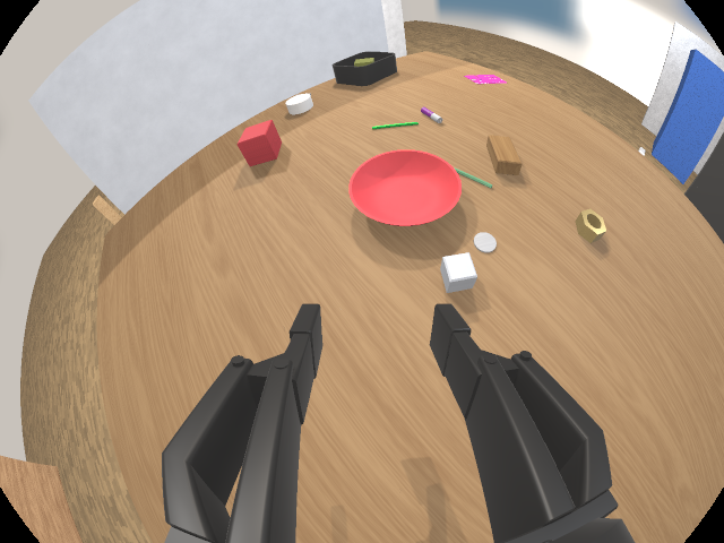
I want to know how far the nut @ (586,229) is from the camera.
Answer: 0.201 m.
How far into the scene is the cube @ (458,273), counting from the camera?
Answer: 0.194 m.
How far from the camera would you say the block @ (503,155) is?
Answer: 0.256 m.
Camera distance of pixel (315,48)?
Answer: 0.555 m.
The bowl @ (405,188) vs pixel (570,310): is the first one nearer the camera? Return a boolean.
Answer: False
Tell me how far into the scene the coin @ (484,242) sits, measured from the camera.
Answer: 0.227 m.
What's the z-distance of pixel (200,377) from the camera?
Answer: 0.207 m.
